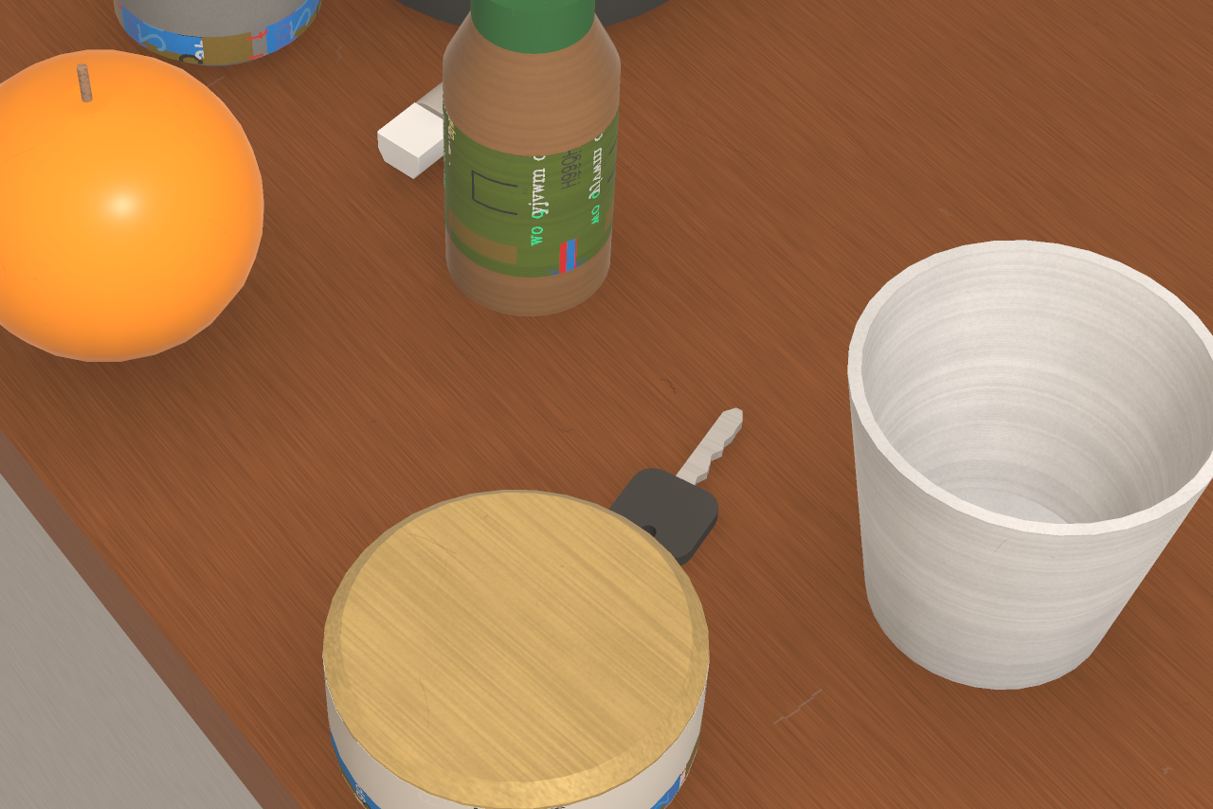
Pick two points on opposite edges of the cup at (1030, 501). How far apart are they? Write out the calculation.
True size ≈ 10.3 cm
Endpoints: (1030, 241), (1030, 686)
Size in the image = 686 - 241 = 445 px
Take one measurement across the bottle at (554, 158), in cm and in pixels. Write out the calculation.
True size ≈ 4.3 cm
Endpoints: (443, 158), (615, 158)
Size in the image = 615 - 443 = 172 px
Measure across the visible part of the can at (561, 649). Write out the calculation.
True size ≈ 8.4 cm
Endpoints: (323, 649), (708, 649)
Size in the image = 708 - 323 = 385 px
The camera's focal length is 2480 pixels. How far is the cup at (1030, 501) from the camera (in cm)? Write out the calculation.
Distance from the camera = focal length × true size / size in the image = 2480 × 10.3 / 445 = 57.4 cm
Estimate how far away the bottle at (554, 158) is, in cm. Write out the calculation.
Distance from the camera = focal length × true size / size in the image = 2480 × 4.3 / 172 = 62.0 cm
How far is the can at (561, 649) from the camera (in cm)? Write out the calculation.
Distance from the camera = focal length × true size / size in the image = 2480 × 8.4 / 385 = 54.1 cm
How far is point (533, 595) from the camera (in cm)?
54.9
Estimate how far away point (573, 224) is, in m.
0.63
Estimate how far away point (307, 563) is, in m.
0.59
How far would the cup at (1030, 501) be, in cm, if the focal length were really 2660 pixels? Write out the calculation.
Distance from the camera = focal length × true size / size in the image = 2660 × 10.3 / 445 = 61.6 cm
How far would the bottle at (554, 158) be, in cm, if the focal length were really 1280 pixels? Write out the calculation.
Distance from the camera = focal length × true size / size in the image = 1280 × 4.3 / 172 = 32.0 cm
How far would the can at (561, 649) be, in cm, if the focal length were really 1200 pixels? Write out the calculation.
Distance from the camera = focal length × true size / size in the image = 1200 × 8.4 / 385 = 26.2 cm
